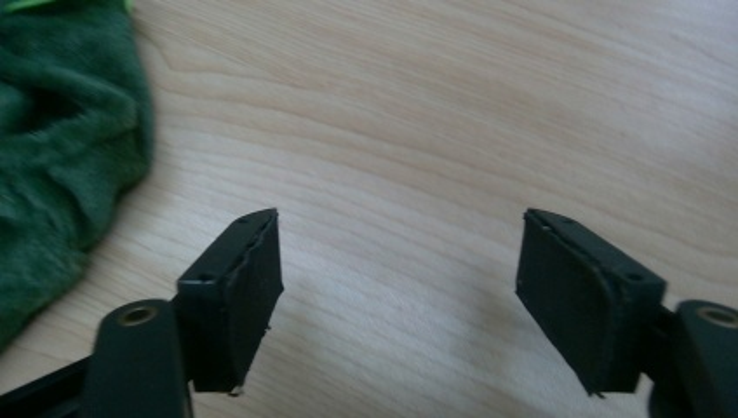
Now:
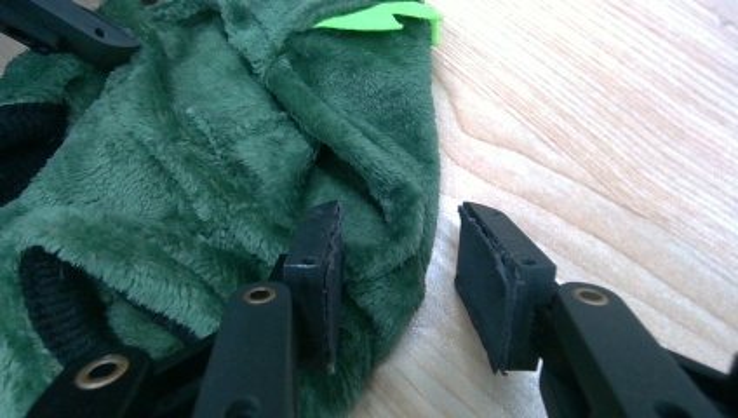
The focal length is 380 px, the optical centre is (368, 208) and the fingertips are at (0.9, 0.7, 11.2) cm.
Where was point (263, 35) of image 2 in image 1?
out of view
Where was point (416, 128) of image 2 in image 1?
[120, 68]
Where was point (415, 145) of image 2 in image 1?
[123, 80]
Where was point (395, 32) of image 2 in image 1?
[87, 4]
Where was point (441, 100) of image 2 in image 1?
[151, 51]
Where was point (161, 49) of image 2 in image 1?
out of view
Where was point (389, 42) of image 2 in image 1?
[83, 12]
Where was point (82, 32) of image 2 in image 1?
out of view
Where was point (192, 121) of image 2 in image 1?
out of view
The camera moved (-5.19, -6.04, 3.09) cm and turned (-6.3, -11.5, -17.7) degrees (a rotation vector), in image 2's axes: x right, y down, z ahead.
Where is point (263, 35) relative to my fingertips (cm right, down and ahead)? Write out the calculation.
Same point in image 1: out of view, so can't triangulate
Depth ~ 12.3 cm
Right of the camera = (x - centre x) * depth / focal length = (263 - 368) * 12.3 / 380 = -3.4 cm
Down from the camera = (y - centre y) * depth / focal length = (35 - 208) * 12.3 / 380 = -5.6 cm
Offset = (right, down, depth) - fingertips = (-3.4, -5.6, 12.3) - (0.9, 0.7, 11.2) = (-4.3, -6.3, 1.1) cm
Is that point where the fingertips would close? no
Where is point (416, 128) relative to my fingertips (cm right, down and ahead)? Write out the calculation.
Same point in image 1: (120, 68)
Lens distortion: small
Corrected for the turn = (120, 68) rotated by (6.3, 11.5, 17.7) degrees = (262, -22)
Disparity in x = 262 - 416 = -154 px
Pixels from centre = 262 - 368 = -106 px
Depth = (focal length * move right - pixels from centre * move ahead) / disparity = (380 * (-5.19) - (-106) * 3.09) / (-154) = (-1972.2 - (-327.54)) / (-154) = -1644.66 / (-154) = 10.7 cm
Right of the camera = (x - centre x) * depth / focal length = (416 - 368) * 10.7 / 380 = 1.4 cm
Down from the camera = (y - centre y) * depth / focal length = (128 - 208) * 10.7 / 380 = -2.3 cm
Offset = (right, down, depth) - fingertips = (1.4, -2.3, 10.7) - (0.9, 0.7, 11.2) = (0.5, -3.0, -0.5) cm
Is that point where the fingertips would close? no
